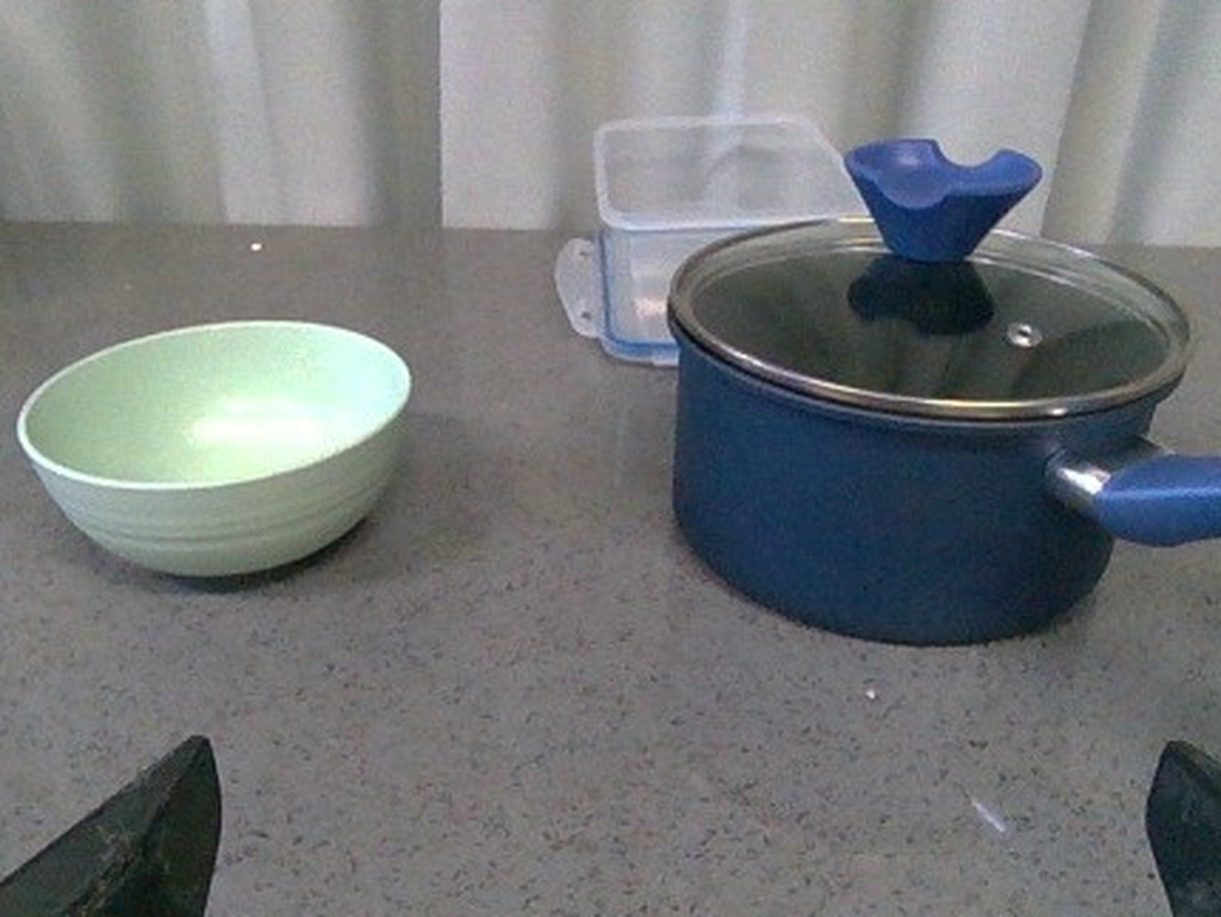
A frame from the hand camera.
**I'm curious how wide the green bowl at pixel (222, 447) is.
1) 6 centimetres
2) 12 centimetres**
2) 12 centimetres

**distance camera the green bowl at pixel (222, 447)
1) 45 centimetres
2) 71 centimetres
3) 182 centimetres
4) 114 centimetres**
1) 45 centimetres

